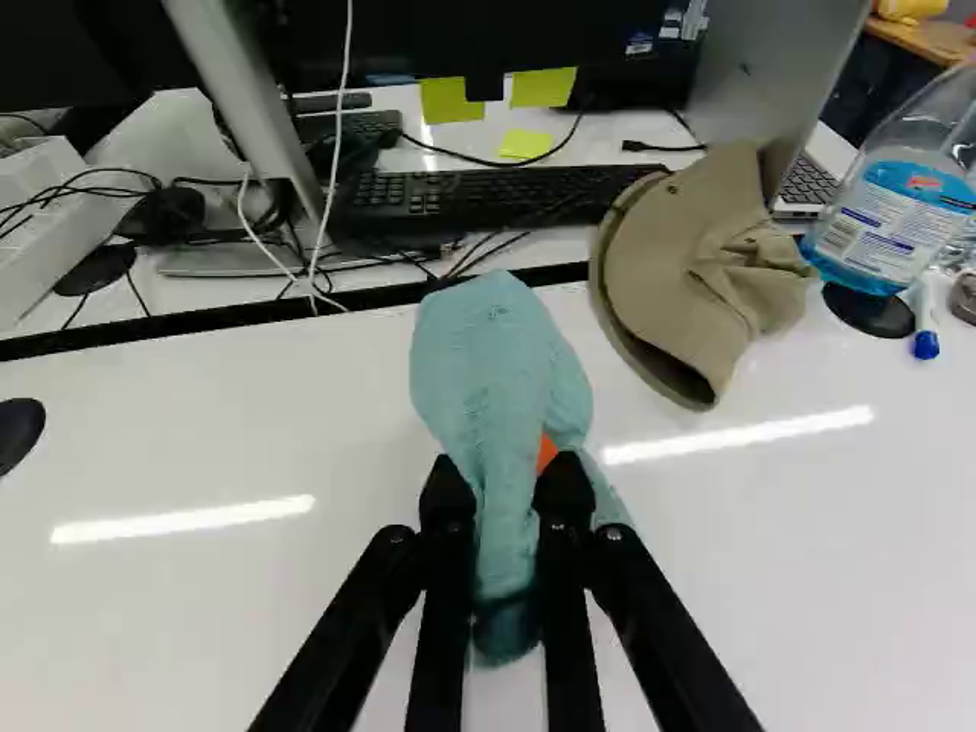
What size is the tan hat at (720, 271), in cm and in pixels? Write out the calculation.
Actual size ≈ 21.8 cm
Edge pixels: (604, 328), (791, 237)
Apparent size = √((791 - 604)² + (328 - 237)²) = 208 px
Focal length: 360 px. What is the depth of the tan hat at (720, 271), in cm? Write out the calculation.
Distance = focal length × actual size / apparent size = 360 × 21.8 / 208 = 37.7 cm
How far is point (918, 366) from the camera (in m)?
0.326
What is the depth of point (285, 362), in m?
0.328
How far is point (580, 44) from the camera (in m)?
0.371
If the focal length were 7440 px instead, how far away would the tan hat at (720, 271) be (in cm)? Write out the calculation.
Distance = focal length × actual size / apparent size = 7440 × 21.8 / 208 = 779.8 cm
